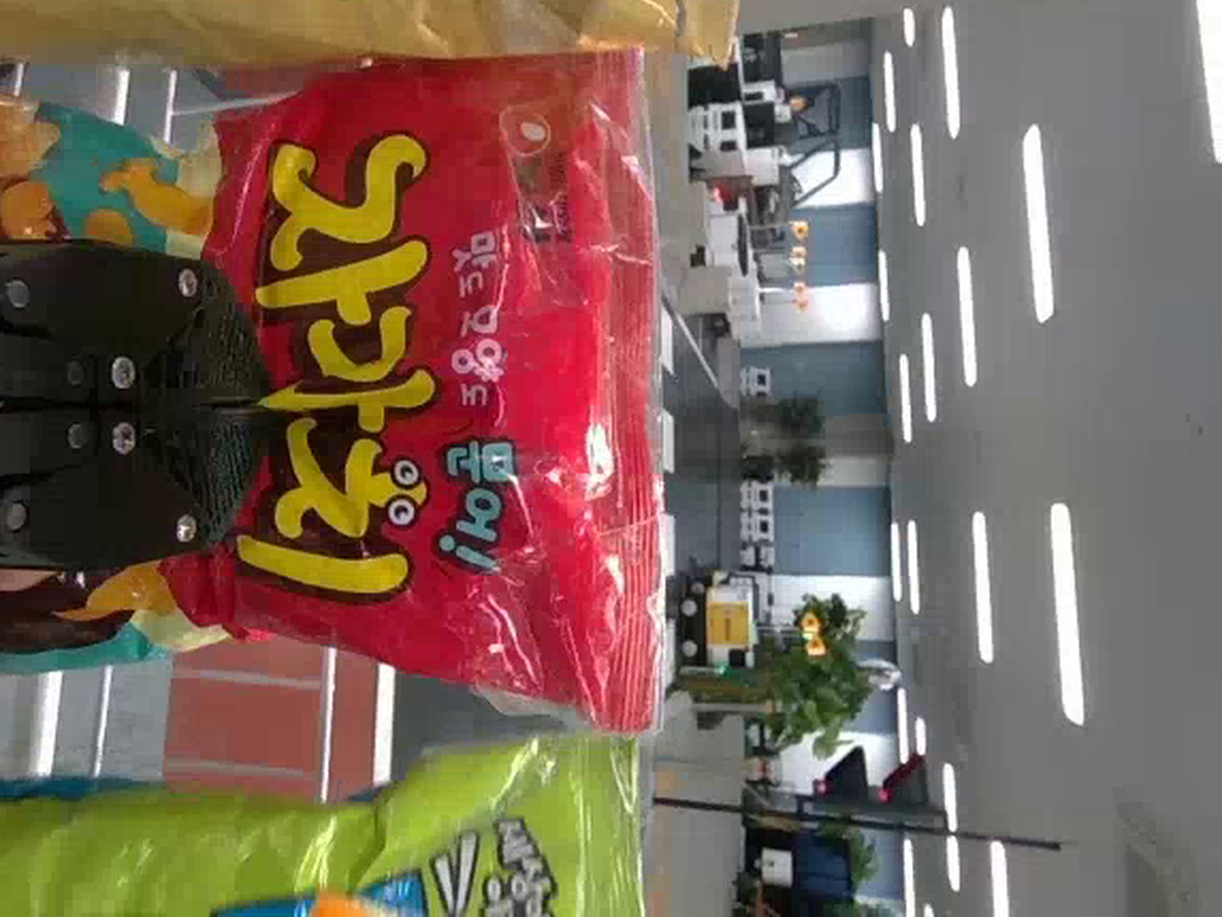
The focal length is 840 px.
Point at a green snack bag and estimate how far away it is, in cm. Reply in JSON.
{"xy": [510, 830], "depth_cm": 19.1}
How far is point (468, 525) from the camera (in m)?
0.163
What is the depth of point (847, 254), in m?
7.492
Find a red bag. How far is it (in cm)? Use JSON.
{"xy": [440, 538], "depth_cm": 16.4}
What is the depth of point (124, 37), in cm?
20.9
